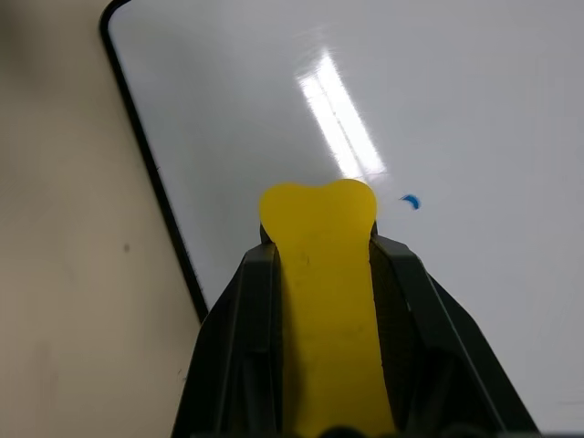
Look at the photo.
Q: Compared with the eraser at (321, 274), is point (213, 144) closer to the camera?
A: No.
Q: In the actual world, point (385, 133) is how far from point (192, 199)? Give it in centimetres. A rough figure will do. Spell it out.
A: Eight centimetres.
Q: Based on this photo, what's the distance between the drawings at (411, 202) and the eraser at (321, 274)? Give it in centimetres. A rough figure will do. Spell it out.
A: Five centimetres.
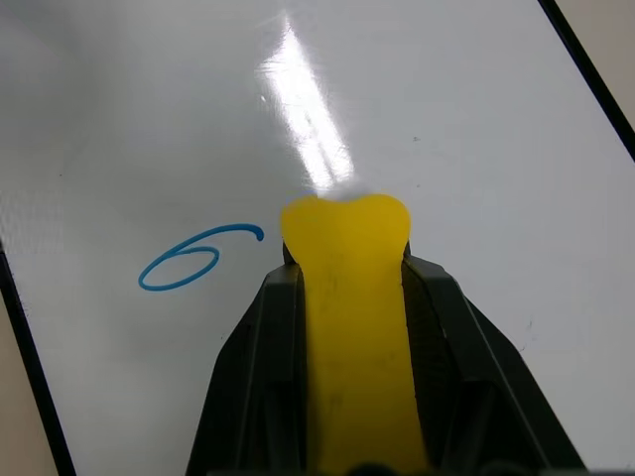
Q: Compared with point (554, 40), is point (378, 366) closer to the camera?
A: Yes.
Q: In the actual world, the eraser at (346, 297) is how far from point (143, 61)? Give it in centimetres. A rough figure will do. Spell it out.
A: Eleven centimetres.
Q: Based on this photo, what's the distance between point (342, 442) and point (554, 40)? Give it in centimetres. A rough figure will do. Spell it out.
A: Fifteen centimetres.
